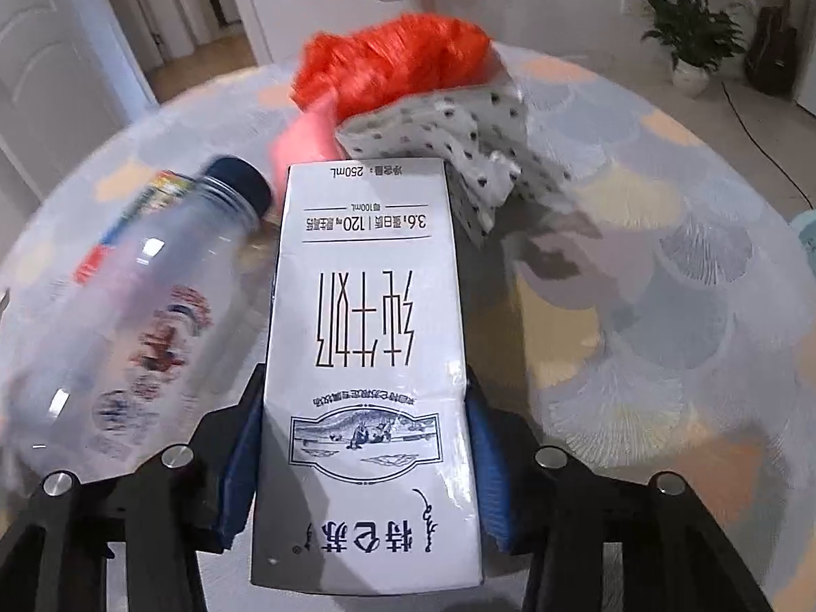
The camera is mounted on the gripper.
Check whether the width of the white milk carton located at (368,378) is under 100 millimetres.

yes

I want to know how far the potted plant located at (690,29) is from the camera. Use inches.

45.0 inches

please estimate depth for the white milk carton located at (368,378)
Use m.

0.106 metres

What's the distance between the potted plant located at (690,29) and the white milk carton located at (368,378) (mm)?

2001 millimetres

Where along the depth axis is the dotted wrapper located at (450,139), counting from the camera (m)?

0.131 metres

